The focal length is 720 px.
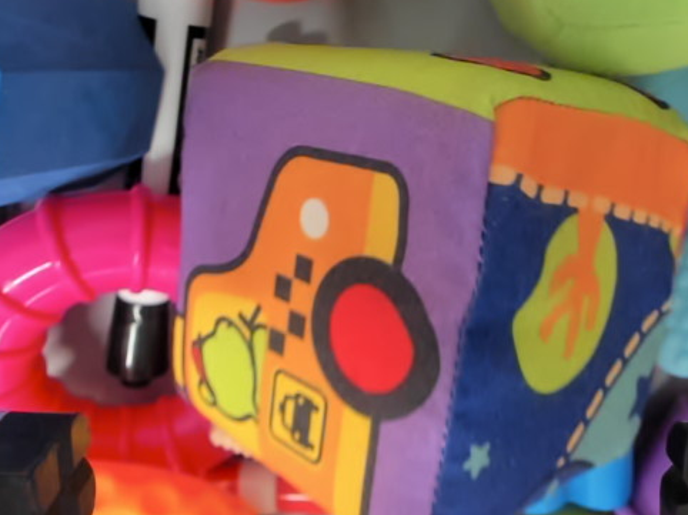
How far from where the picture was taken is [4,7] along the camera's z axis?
151 mm

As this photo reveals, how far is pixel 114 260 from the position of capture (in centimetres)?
17.5

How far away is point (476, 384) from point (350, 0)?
121mm

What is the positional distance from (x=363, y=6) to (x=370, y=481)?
0.416 ft

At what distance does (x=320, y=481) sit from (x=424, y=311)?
0.129 feet

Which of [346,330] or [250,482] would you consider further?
[250,482]

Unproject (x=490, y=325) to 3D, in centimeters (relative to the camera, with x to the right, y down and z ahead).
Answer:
(2.2, 1.0, 10.9)

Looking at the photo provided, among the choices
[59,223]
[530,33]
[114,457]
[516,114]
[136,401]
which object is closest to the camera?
[516,114]

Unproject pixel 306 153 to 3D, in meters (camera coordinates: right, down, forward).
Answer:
(-0.006, -0.018, 0.123)

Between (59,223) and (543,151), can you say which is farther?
(59,223)

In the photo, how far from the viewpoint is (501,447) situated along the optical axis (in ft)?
0.393

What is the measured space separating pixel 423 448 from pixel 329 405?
19 mm

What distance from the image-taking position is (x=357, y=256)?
117mm

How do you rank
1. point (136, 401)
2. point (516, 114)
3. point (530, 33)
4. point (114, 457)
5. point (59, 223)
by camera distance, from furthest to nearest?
point (136, 401) > point (114, 457) > point (59, 223) > point (530, 33) > point (516, 114)

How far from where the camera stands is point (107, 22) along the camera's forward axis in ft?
0.583

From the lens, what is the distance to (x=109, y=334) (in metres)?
0.217

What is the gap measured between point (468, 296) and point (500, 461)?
0.033 meters

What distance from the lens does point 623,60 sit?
0.408 ft

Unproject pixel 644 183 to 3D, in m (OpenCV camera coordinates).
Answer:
(0.056, -0.014, 0.132)

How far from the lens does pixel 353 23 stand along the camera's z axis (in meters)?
0.194

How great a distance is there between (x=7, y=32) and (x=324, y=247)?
8.1 centimetres

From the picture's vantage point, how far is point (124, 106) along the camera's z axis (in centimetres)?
17.9
